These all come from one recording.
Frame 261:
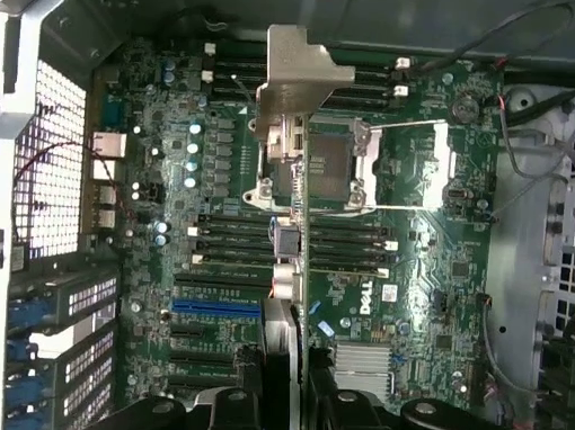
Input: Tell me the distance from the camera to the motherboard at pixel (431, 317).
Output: 34.9 cm.
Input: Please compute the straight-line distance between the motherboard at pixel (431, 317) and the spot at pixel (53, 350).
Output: 26.7 cm.
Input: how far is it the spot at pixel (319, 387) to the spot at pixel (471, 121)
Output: 28.7 cm.
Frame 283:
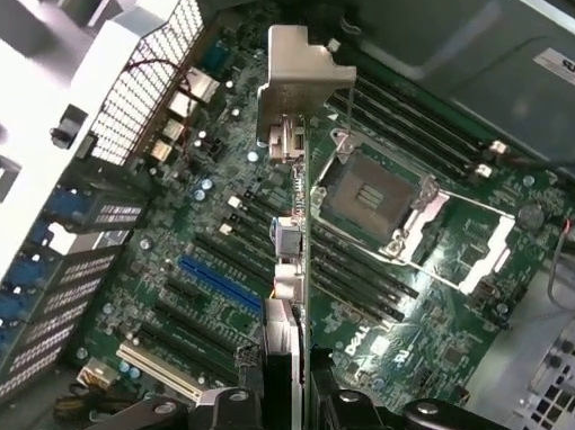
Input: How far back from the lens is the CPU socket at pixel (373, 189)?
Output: 34.5 cm.
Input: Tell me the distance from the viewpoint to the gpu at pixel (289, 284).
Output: 14.9 cm.
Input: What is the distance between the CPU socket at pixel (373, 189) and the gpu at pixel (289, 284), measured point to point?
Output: 21.1 cm.
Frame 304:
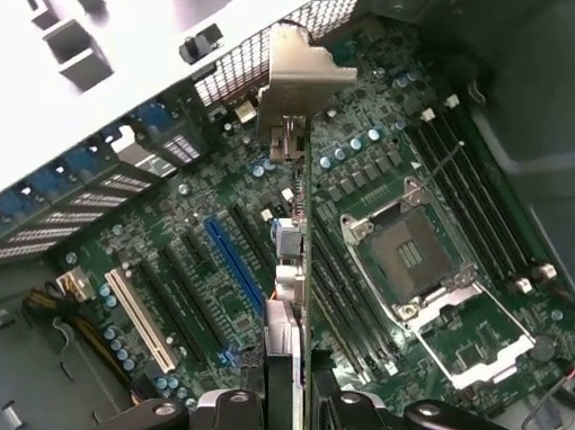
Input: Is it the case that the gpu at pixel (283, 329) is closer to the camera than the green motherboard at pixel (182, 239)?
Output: Yep.
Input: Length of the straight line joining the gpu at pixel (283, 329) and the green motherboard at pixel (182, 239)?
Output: 19.4 cm.
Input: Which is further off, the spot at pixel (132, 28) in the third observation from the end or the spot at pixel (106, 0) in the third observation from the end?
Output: The spot at pixel (132, 28) in the third observation from the end.
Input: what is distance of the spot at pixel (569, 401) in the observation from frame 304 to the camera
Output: 36.0 cm.
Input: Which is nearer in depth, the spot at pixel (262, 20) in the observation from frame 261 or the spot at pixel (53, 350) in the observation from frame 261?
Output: The spot at pixel (53, 350) in the observation from frame 261.
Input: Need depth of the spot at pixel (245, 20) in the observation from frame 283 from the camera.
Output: 33.9 cm.
